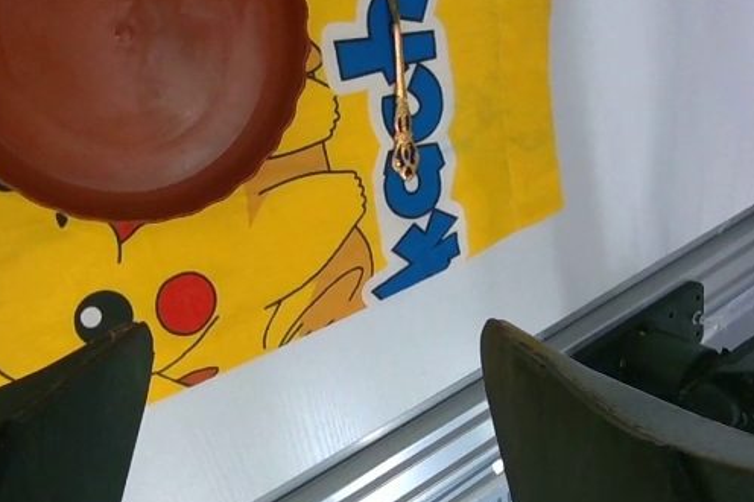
(1) To sit in the horizontal centre of the image, should the plate located at <108, 43> move right or left? Answer in JSON.
Solution: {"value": "right"}
(2) Does a forward move of 8 centimetres leave the gripper's fingertips short of the plate located at <108, 43>? Answer in JSON.
Solution: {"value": true}
